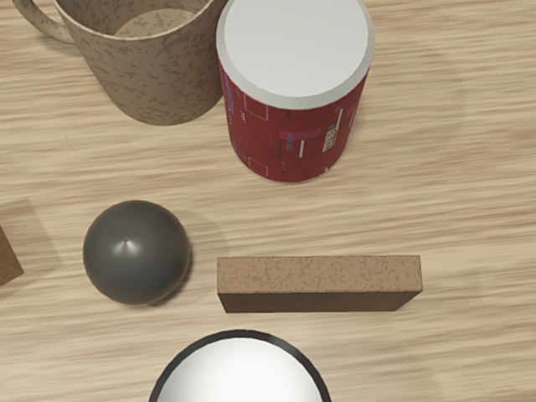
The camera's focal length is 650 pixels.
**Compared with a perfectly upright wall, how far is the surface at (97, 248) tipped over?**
Around 56 degrees

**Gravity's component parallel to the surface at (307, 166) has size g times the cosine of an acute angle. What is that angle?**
Around 0 degrees

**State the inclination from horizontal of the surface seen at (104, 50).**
Around 90 degrees

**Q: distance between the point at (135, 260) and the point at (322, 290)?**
Around 0.095 m

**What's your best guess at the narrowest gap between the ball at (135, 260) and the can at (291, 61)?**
Around 0.054 m

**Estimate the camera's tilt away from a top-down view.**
Around 17 degrees

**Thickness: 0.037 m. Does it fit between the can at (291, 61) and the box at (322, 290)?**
Yep

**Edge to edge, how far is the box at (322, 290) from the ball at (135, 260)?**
Around 0.020 m

